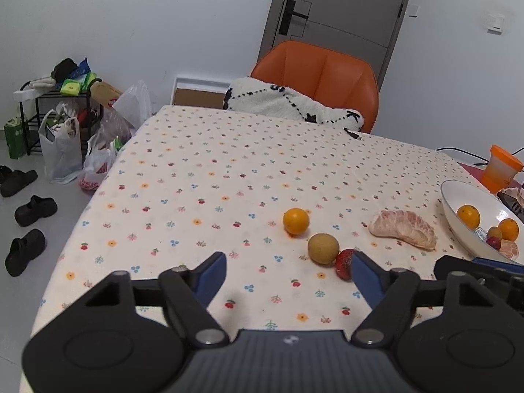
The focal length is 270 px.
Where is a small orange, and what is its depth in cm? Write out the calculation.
Position in the image: (296, 219)
Endpoints: (282, 221), (309, 221)
Size in the image = 309 − 282 = 27 px
Actual size ≈ 2.5 cm
Distance = focal length × actual size / size in the image = 270 × 2.5 / 27 = 25.0 cm
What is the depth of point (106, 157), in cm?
116.6
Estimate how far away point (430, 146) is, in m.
1.33
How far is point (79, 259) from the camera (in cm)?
16.3
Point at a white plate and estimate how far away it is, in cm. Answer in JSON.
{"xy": [456, 194], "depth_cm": 39.1}
